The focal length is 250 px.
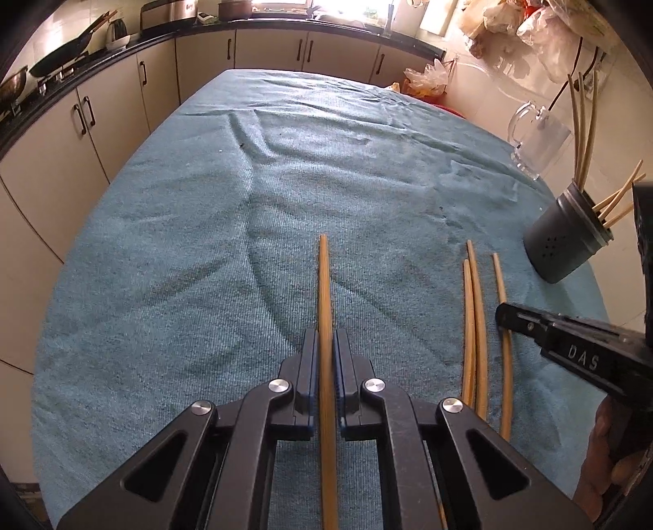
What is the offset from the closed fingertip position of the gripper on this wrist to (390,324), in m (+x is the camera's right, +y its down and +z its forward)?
(0.039, -0.004, 0.011)

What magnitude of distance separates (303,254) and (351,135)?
0.564ft

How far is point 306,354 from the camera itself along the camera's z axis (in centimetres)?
9.8

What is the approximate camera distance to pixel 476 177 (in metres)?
0.266

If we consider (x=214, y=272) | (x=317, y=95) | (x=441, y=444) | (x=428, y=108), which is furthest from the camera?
(x=428, y=108)

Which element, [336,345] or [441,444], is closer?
[441,444]

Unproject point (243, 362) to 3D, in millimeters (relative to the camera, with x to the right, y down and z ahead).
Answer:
(-40, 45, 115)

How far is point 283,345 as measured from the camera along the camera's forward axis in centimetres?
12.4

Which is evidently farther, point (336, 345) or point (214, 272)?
point (214, 272)

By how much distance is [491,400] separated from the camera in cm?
12.5

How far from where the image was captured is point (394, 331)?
14.0cm

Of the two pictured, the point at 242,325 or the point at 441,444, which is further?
the point at 242,325

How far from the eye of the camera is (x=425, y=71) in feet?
2.716

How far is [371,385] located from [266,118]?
0.904 ft

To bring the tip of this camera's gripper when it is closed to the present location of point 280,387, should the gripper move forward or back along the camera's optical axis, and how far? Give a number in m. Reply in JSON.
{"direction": "back", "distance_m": 0.055}

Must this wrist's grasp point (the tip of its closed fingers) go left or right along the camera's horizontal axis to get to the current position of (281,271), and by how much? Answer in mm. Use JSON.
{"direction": "left", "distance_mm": 25}

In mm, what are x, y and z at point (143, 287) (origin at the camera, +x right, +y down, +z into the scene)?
(-107, 9, 120)

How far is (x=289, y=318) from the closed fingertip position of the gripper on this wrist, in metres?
0.021

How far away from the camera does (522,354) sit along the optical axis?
14.7cm

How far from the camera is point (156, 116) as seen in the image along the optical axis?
0.885 metres

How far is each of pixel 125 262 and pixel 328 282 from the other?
13.3 cm

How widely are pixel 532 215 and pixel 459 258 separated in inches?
8.78

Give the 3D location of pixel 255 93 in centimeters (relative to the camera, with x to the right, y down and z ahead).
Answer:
(-9.6, -25.0, 27.7)

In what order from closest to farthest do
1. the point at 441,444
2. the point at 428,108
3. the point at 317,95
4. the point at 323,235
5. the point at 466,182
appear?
the point at 441,444 → the point at 323,235 → the point at 466,182 → the point at 317,95 → the point at 428,108

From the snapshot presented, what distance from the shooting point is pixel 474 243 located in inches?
7.72

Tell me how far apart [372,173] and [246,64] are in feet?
4.302

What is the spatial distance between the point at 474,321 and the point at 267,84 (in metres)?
0.408
